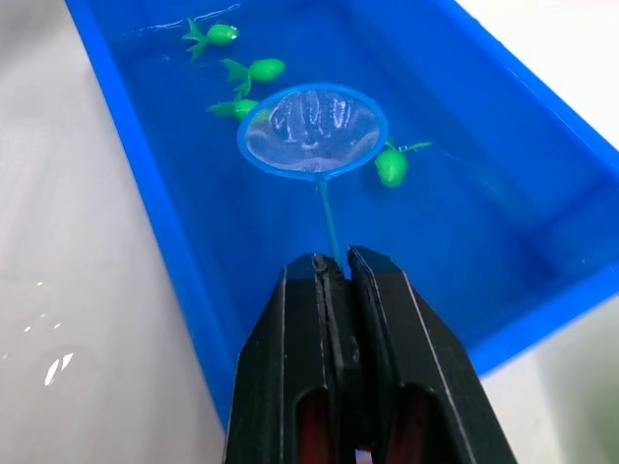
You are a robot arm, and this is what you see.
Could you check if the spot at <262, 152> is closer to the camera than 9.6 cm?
nope
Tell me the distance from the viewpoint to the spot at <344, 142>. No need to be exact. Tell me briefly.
About 19 cm.
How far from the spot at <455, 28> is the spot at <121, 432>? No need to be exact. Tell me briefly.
About 27 cm.
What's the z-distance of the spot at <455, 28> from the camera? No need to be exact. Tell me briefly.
Approximately 21 cm.
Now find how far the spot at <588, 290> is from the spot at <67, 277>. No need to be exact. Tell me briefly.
Just about 26 cm.
